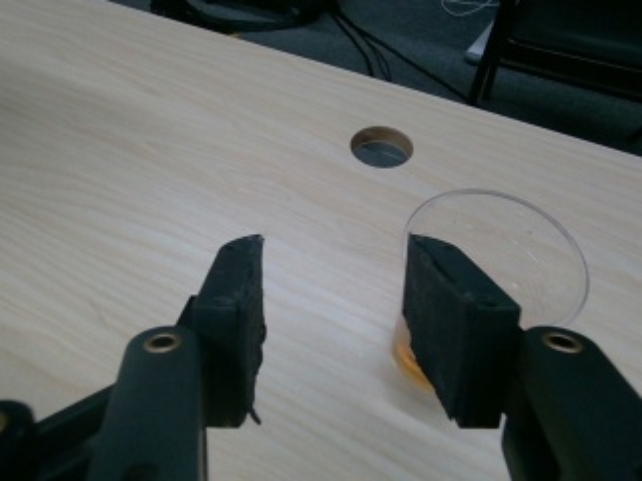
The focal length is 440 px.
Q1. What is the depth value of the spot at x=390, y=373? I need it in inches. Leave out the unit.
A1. 9.5

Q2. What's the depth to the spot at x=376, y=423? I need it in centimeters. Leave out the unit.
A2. 22.6

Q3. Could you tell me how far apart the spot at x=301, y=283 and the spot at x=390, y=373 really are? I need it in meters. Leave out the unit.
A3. 0.076

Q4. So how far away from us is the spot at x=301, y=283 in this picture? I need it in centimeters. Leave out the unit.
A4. 27.5

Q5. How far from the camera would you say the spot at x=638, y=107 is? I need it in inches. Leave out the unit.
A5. 55.0

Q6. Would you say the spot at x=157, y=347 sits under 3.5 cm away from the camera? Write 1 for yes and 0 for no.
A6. 0

